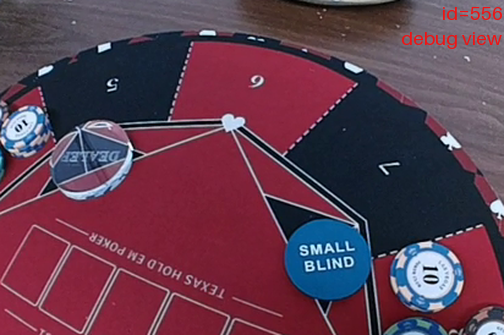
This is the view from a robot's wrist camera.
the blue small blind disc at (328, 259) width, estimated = 48 millimeters
